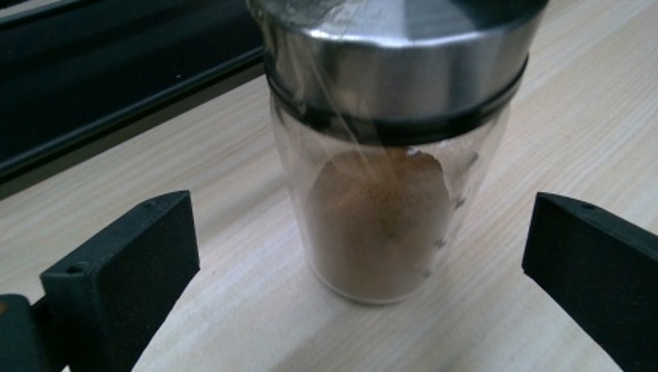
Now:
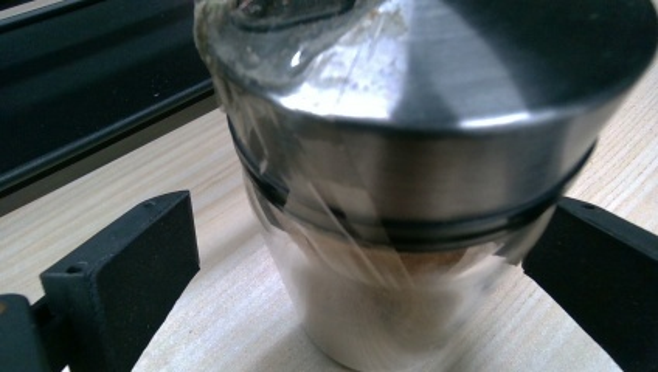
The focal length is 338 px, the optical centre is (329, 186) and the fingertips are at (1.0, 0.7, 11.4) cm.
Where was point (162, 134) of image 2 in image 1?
[184, 111]
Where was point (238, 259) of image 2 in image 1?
[253, 216]
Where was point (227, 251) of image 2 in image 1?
[244, 209]
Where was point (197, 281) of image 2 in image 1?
[218, 234]
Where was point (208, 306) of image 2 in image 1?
[228, 252]
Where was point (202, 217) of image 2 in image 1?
[220, 182]
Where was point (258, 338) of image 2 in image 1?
[271, 278]
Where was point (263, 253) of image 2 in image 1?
[275, 211]
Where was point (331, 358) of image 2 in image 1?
[334, 294]
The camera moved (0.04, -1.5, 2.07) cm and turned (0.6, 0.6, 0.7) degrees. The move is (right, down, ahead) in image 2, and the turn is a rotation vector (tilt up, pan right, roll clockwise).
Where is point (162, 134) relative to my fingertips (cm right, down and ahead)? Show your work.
Match in image 1: (184, 111)
Lens distortion: small
With the camera's turn undone = (184, 111) rotated by (-0.6, -0.6, -0.7) degrees = (179, 116)
Disparity in y = 116 - 134 = -18 px
Pixels from centre = 116 - 186 = -70 px
Depth = (focal length × move down - pixels from centre × move ahead) / disparity = (338 × (-1.5) - (-70) × 2.07) / (-18) = (-507 - (-144.9)) / (-18) = -362.1 / (-18) = 20.1 cm
Right of the camera = (x - centre x) × depth / focal length = (162 - 329) × 20.1 / 338 = -9.9 cm
Down from the camera = (y - centre y) × depth / focal length = (134 - 186) × 20.1 / 338 = -3.1 cm
From the fingertips = (right, down, depth) - fingertips = (-9.9, -3.1, 20.1) - (1.0, 0.7, 11.4) = (-10.9, -3.8, 8.7) cm
If I closed now, would that point be between the fingertips? no
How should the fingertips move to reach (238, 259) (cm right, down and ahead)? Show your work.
Match in image 1: (253, 216)
Lens distortion: small
With the camera's turn undone = (253, 216) rotated by (-0.6, -0.6, -0.7) degrees = (250, 221)
Disparity in y = 221 - 259 = -38 px
Pixels from centre = 221 - 186 = 35 px
Depth = (focal length × move down - pixels from centre × move ahead) / disparity = (338 × (-1.5) - 35 × 2.07) / (-38) = (-507 - 72.45) / (-38) = -579.45 / (-38) = 15.2 cm
Right of the camera = (x - centre x) × depth / focal length = (238 - 329) × 15.2 / 338 = -4.1 cm
Down from the camera = (y - centre y) × depth / focal length = (259 - 186) × 15.2 / 338 = 3.3 cm
From the fingertips = (right, down, depth) - fingertips = (-4.1, 3.3, 15.2) - (1.0, 0.7, 11.4) = (-5.1, 2.6, 3.8) cm
If I closed now, would that point be between the fingertips? no
